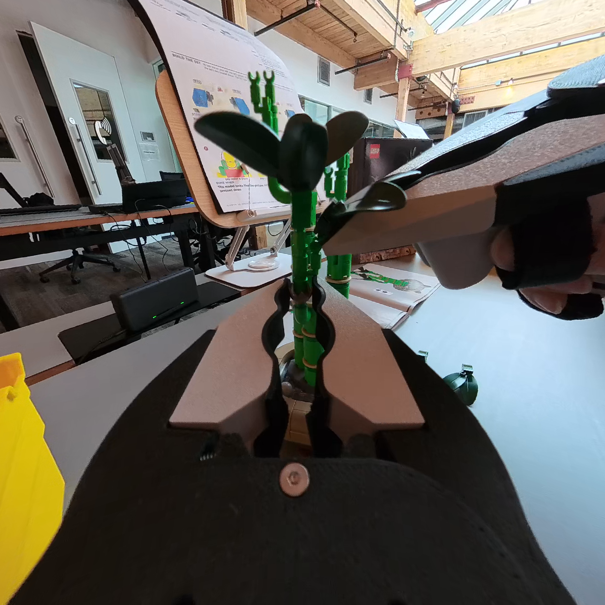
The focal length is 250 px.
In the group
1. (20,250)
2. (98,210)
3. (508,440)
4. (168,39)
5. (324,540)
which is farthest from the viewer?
(98,210)

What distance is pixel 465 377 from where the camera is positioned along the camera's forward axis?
0.251 m

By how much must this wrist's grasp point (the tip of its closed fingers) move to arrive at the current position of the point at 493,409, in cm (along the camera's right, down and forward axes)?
(17.4, 11.1, 7.7)

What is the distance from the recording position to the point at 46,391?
261 millimetres

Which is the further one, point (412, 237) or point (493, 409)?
point (493, 409)

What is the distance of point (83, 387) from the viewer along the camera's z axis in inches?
10.44

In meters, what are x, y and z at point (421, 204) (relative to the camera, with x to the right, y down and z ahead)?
(0.043, -0.036, 0.093)

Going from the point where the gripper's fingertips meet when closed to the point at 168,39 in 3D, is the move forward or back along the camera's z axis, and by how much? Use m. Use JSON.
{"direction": "forward", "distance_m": 0.214}

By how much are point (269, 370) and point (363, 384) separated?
28mm

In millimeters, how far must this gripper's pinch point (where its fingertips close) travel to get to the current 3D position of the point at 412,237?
70

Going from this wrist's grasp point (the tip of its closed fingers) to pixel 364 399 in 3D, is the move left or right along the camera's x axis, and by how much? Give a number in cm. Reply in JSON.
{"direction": "right", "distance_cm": 1.8}

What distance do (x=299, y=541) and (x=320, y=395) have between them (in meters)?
0.033

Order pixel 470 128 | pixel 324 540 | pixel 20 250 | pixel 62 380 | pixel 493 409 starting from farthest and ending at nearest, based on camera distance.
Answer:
pixel 20 250, pixel 62 380, pixel 493 409, pixel 470 128, pixel 324 540

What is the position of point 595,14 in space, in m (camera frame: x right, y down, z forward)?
(4.330, -4.251, 3.753)

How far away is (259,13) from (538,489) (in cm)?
614.0

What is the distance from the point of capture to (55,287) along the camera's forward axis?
2502 mm

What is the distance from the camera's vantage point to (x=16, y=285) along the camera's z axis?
8.382ft

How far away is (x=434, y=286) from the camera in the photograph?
1.581 ft

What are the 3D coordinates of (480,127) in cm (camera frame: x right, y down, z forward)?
(8.3, -8.1, 11.8)

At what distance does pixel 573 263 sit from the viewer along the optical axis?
9.4 centimetres

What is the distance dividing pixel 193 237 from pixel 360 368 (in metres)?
2.396

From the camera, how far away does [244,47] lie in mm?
478

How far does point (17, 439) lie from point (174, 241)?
464.1 cm

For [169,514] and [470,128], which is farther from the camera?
[470,128]

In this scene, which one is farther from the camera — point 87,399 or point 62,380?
point 62,380

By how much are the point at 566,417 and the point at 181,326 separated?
17.22 inches

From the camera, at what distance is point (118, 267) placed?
2.980 m
